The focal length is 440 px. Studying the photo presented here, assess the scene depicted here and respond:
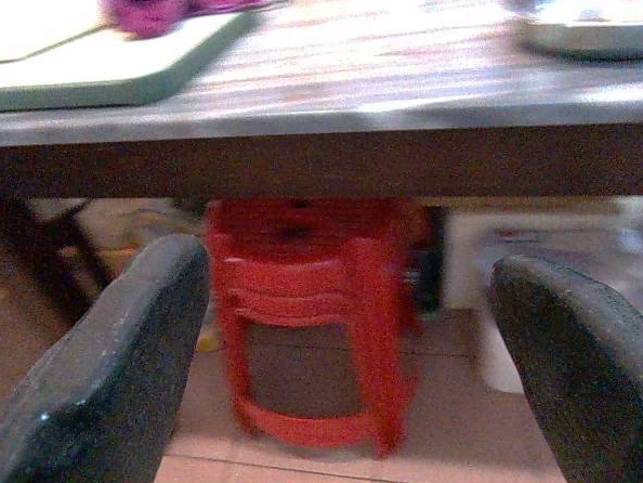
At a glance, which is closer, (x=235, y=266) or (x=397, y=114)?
(x=397, y=114)

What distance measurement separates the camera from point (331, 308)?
1.948 ft

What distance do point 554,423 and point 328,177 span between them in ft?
0.920

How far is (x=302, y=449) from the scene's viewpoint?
0.855 meters

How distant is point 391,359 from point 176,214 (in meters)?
0.550

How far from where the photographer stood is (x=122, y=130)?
0.337 m

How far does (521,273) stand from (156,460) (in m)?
0.077

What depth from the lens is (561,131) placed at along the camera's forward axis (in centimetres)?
28.0

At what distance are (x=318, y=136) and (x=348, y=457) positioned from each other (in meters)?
0.716

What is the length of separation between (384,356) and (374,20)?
46.3cm

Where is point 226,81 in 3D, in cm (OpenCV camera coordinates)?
(-8.2, -13.8, 37.4)

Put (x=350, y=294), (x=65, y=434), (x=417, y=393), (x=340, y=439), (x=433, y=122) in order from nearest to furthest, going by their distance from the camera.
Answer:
(x=65, y=434)
(x=433, y=122)
(x=350, y=294)
(x=340, y=439)
(x=417, y=393)

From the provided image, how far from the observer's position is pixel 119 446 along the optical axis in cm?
6.2

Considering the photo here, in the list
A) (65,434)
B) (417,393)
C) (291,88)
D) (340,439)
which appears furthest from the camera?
(417,393)

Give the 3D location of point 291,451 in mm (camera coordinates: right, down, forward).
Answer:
(-58, 409, 856)

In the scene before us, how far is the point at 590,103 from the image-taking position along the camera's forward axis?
0.263 metres

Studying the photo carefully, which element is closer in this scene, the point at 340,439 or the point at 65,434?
the point at 65,434

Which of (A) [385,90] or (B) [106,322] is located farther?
(A) [385,90]

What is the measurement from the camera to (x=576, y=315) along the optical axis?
71 mm

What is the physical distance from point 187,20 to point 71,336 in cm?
51.9

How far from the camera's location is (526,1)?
354mm

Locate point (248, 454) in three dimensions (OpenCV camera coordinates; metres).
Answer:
(-0.144, 0.417, 0.861)

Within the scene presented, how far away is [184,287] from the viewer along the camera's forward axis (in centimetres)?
8.4
